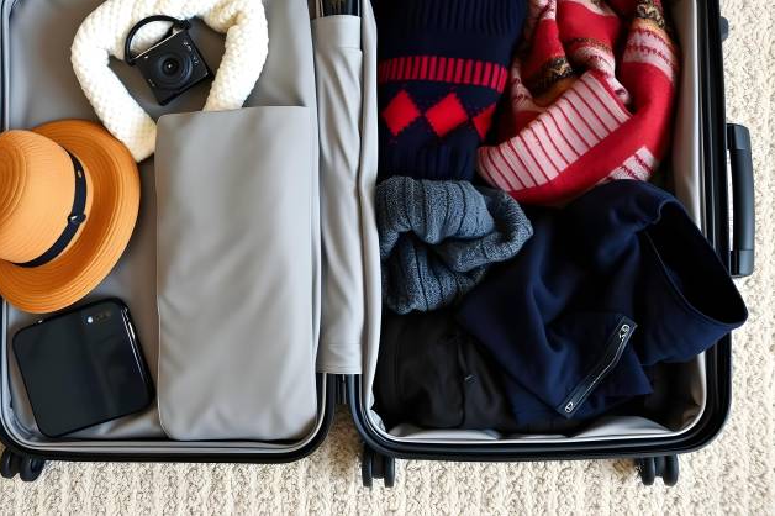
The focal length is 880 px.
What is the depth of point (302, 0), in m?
1.09
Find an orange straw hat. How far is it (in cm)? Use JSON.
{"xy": [51, 211], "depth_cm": 97.3}
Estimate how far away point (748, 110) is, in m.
1.22
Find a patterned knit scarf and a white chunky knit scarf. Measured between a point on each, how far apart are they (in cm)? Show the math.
Patterned knit scarf: at (584, 89), depth ≈ 109.3 cm
White chunky knit scarf: at (180, 5), depth ≈ 105.9 cm
Difference in the image plane ≈ 50.5 cm
Depth difference = 109.3 − 105.9 = 3.4 cm
Straight-line distance = √(difference in the image plane² + depth difference²) = √(50.5² + 3.4²) = 50.6 cm
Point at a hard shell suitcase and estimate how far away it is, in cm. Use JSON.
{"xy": [348, 188], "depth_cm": 107.9}
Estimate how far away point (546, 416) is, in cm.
107.2
